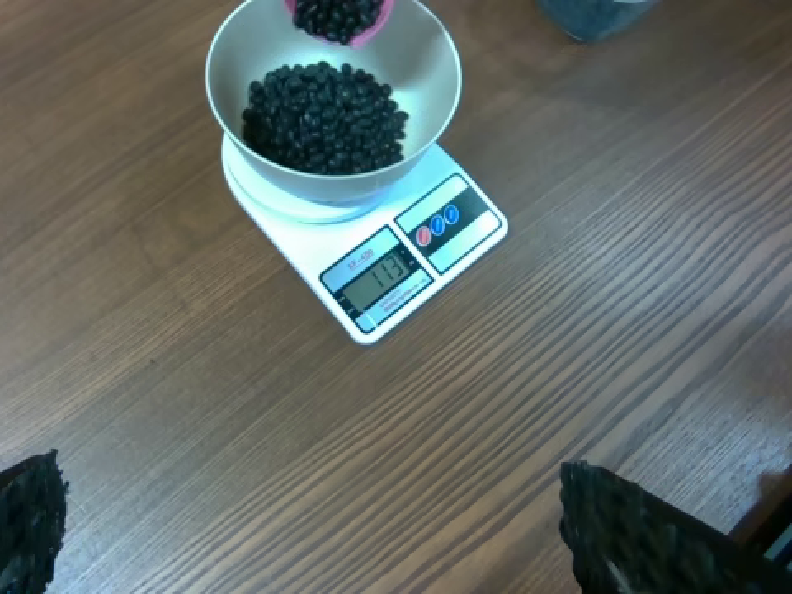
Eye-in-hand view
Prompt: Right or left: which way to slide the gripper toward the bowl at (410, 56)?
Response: right

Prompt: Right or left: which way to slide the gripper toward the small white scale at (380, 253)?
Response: right

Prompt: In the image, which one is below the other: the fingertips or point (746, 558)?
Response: point (746, 558)

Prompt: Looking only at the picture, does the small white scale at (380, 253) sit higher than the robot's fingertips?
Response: yes

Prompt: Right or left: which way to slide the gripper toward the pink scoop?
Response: right

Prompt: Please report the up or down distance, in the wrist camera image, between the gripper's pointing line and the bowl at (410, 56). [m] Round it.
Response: 0.06 metres up

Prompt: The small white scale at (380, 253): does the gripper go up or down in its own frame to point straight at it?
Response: down

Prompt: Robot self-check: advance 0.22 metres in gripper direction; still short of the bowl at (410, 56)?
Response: yes

